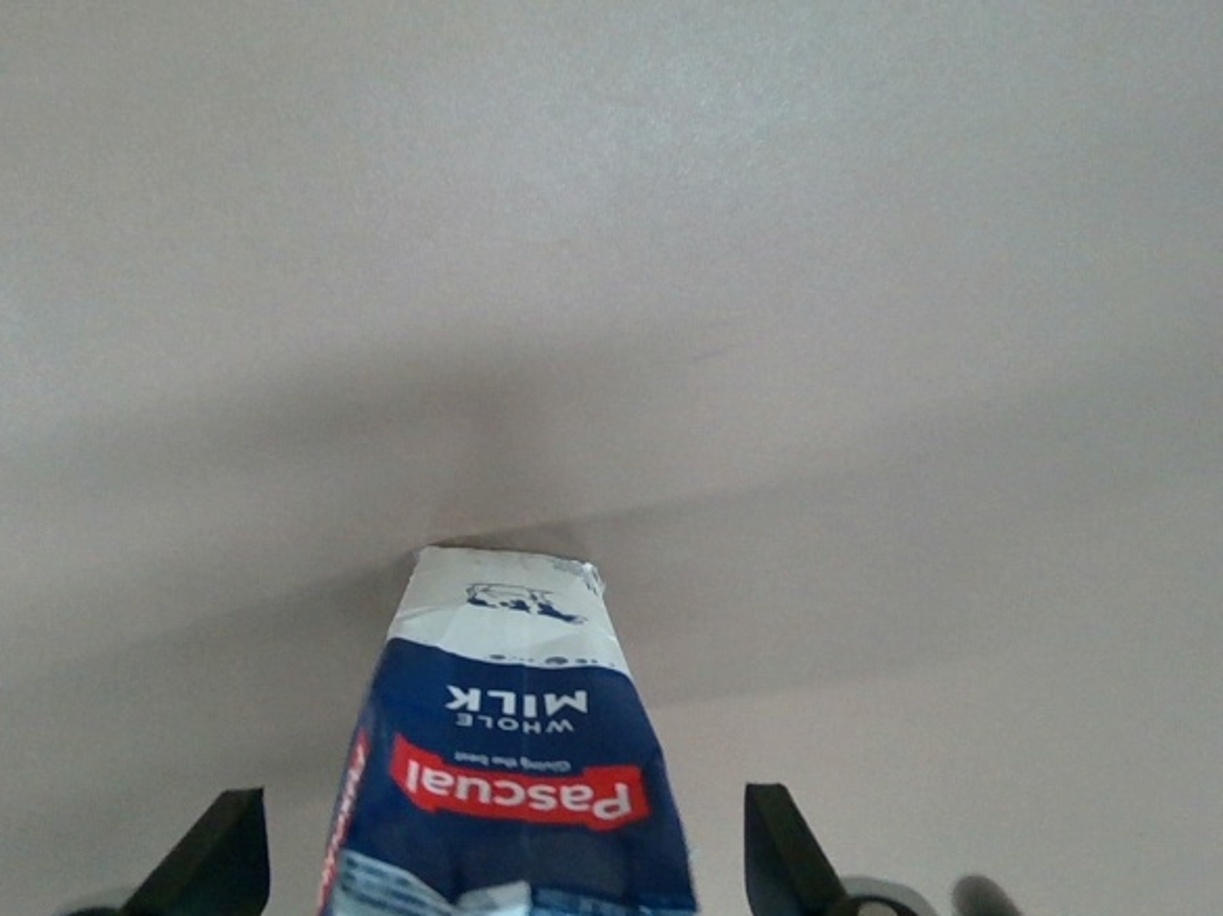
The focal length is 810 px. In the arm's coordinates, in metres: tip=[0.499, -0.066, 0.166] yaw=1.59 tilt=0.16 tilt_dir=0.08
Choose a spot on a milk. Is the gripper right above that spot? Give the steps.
Milk: pixel (506, 804)
Where the gripper would land: (505, 799)
Error right in the image ≈ 0.000 m
Error up in the image ≈ -0.001 m
Image right, in the arm's axes = (cos(yaw), sin(yaw)) = (cos(1.59), sin(1.59)) = (-0.019, 1.000)
Image up, in the arm's axes = (-sin(yaw), cos(yaw)) = (-1.000, -0.019)
Move = error right * image right + error up * image up = 0.000 * (-0.019, 1.000) + (-0.001) * (-1.000, -0.019) = (0.001, 0.000) m
New position = tip + move = (0.499, -0.066) + (0.001, 0.000) = (0.500, -0.066) m
Distance to move = sqrt(0.001^2 + 0.000^2) = 0.001 m
Lined up (within 0.02 m)? 0.001 < 0.02, so yes
